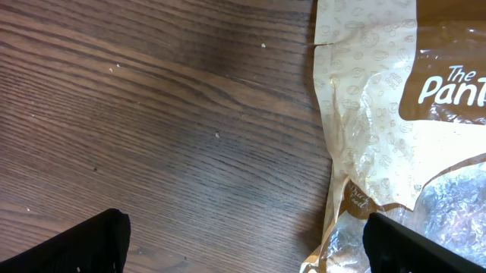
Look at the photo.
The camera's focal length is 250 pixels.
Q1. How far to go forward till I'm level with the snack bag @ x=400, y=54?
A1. 0.046 m

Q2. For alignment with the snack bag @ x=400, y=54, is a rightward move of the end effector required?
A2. yes

